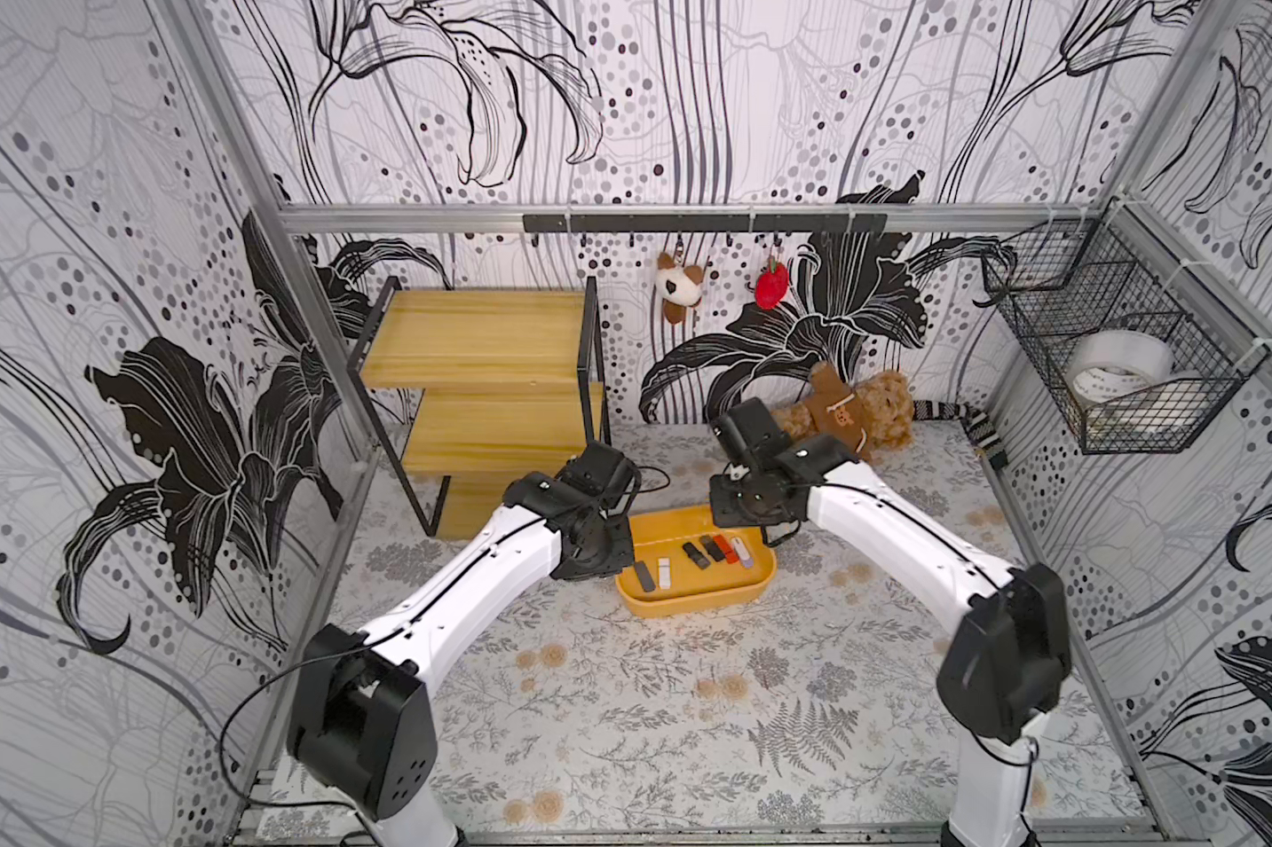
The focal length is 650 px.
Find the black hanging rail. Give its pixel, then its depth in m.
(792, 223), 0.934 m
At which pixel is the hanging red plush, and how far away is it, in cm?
(770, 285), 96.1 cm
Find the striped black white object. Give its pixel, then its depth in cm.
(923, 410), 122.3 cm
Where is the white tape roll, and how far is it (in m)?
(1110, 361), 0.726 m
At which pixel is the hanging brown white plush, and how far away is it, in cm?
(681, 286), 96.1 cm
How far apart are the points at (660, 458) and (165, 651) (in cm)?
76.9
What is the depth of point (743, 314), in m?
1.097
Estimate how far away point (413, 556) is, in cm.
105.9
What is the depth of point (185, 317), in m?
0.773
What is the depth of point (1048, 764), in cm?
83.8
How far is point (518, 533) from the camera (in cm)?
56.1
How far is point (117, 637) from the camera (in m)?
0.697
